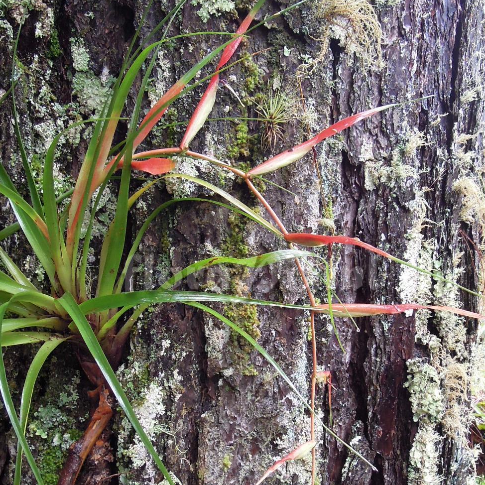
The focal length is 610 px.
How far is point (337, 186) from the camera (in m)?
0.78
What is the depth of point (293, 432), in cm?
73.6
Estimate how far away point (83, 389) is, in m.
0.74
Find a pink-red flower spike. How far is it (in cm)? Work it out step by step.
Location: (387, 309)
Endpoints: (313, 307), (482, 315)
Span in pixels = √((482 − 313)² + (315 − 307)²) = 169 px
Actual span ≈ 19.0 cm
Depth = focal length × actual span ÷ span in pixels = 610 × 19.0 ÷ 169 = 68.6 cm
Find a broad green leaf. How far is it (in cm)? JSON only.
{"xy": [117, 389], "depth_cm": 53.1}
